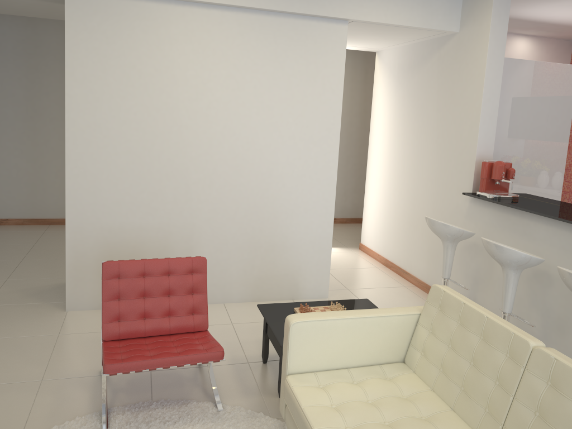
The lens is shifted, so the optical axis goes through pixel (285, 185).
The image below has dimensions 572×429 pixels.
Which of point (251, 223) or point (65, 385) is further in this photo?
point (251, 223)

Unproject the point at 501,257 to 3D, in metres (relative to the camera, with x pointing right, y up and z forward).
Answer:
(1.56, -0.52, 3.58)

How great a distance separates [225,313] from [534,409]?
2.98 metres

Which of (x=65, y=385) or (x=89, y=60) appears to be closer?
(x=65, y=385)

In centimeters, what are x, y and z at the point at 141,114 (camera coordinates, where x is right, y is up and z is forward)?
(-126, 62, 432)

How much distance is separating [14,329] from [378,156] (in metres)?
4.58

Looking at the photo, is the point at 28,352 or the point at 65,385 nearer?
the point at 65,385

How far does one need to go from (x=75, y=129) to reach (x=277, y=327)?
2.40 m

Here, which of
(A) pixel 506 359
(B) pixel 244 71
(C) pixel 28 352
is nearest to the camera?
(A) pixel 506 359

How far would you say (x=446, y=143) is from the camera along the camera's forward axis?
5.14 m

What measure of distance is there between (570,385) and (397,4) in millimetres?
3774

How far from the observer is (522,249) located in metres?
4.09

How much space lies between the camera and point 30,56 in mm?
7067

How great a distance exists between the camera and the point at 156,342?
126 inches

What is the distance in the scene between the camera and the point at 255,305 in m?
4.78

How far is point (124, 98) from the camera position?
168 inches

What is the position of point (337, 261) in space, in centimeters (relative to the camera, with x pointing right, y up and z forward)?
(67, -99, 645)

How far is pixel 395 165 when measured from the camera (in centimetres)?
615

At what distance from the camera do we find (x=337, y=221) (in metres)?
8.76

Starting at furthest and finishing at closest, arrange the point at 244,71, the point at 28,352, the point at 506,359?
the point at 244,71
the point at 28,352
the point at 506,359

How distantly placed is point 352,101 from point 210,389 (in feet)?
20.1

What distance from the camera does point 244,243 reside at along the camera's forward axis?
4.76 meters

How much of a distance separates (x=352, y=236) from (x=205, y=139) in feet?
13.1
